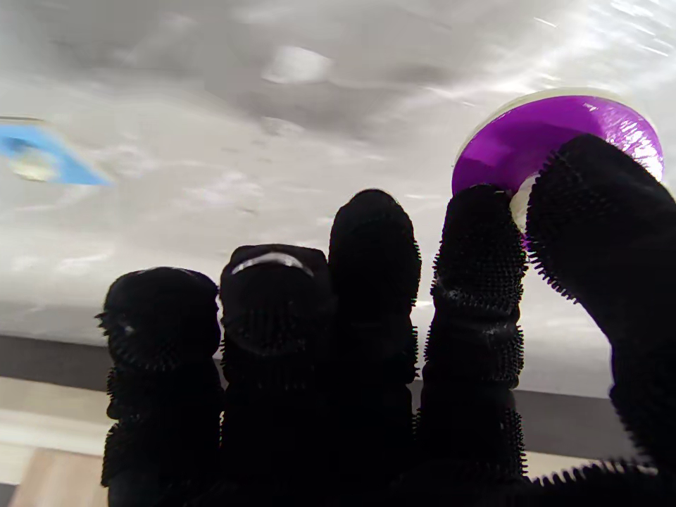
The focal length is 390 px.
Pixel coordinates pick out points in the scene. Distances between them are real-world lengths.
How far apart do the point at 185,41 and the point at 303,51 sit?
1.32 inches

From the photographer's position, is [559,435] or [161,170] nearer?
[161,170]

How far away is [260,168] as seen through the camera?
0.15 metres

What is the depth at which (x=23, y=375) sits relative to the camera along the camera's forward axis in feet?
1.44

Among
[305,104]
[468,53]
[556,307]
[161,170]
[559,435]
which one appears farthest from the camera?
[559,435]

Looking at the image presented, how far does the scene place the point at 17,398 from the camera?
1.408ft

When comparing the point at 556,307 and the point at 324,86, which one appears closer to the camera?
the point at 324,86

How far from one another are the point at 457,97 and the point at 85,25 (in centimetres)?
10.8

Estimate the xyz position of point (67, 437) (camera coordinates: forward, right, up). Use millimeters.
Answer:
(413, -284, -194)

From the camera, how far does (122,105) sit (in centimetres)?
13.5

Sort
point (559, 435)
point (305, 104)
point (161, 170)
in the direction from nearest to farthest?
point (305, 104) → point (161, 170) → point (559, 435)

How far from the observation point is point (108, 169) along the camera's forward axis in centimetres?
16.5

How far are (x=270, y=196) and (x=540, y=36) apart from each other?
114 mm

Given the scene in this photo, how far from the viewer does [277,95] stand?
4.88 inches

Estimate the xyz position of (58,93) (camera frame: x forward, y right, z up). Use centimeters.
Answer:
(13.3, -9.3, 5.4)

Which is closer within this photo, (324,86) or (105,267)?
(324,86)

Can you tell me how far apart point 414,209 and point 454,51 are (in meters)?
0.07

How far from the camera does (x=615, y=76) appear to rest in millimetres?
104

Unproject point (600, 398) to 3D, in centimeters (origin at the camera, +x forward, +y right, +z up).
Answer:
(44.0, 31.3, -17.3)

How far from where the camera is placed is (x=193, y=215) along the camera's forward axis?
7.52 inches

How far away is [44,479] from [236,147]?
44.8cm

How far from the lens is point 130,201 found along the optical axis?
0.18 metres

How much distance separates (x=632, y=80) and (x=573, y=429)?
45.2 centimetres
